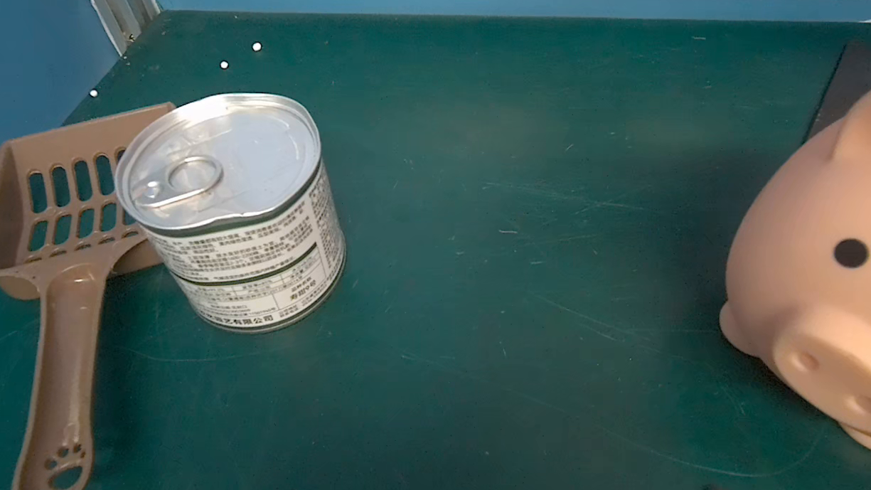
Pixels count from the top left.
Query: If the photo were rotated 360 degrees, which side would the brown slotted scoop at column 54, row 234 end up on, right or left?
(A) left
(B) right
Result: A
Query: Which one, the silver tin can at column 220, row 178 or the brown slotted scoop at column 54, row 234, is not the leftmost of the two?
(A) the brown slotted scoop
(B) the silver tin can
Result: B
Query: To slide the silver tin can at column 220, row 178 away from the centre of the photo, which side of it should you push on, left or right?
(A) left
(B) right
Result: B
